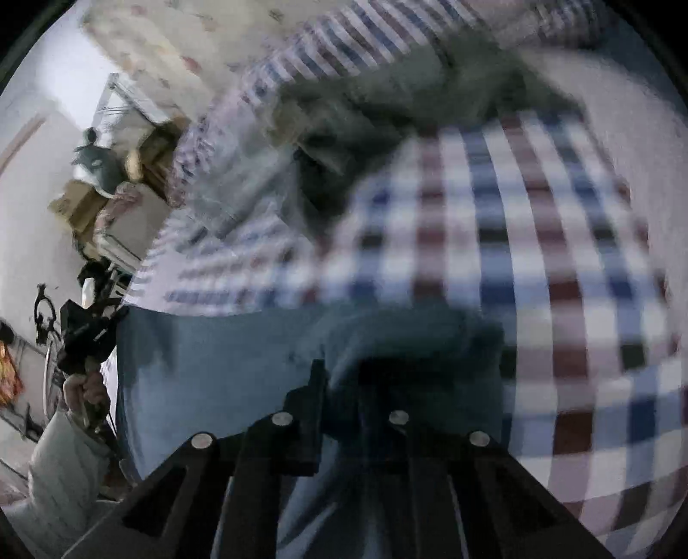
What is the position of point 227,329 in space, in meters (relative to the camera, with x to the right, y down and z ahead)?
(-0.111, 0.030, 0.245)

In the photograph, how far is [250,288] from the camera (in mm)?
279

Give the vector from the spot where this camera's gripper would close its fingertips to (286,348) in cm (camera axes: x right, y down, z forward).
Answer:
(-4.2, 0.2, 6.9)

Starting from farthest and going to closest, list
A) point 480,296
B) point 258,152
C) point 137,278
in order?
point 137,278, point 258,152, point 480,296

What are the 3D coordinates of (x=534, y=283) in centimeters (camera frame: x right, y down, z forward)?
(12.8, -1.0, 13.9)

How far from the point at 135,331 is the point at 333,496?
0.384 metres

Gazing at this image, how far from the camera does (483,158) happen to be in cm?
20.0

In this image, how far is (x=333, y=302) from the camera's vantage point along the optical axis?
204 millimetres

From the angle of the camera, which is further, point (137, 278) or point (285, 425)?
point (137, 278)

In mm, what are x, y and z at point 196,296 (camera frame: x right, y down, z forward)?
(-218, -3, 363)

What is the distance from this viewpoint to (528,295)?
0.138 meters

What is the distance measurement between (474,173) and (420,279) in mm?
121

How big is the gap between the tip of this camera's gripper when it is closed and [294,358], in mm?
70

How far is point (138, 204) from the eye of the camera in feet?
3.394

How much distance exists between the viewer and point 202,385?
22.8 centimetres

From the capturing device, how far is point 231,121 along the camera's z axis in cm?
61.2

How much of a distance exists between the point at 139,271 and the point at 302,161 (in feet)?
2.782

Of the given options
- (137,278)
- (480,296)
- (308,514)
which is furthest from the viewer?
(137,278)

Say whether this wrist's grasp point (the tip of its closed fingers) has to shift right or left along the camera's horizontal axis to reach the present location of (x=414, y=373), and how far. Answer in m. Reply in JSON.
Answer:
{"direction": "right", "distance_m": 0.039}

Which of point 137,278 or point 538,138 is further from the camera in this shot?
point 137,278

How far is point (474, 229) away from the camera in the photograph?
178 millimetres

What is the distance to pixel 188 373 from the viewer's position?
0.245 meters

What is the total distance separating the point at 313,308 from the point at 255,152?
401mm

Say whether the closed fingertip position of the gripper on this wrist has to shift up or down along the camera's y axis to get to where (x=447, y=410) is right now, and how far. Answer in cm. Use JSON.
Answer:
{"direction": "down", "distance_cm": 2.1}

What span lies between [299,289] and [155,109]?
170.6 centimetres

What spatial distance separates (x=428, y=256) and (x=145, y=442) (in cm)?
37.8

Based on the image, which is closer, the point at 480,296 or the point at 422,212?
the point at 480,296
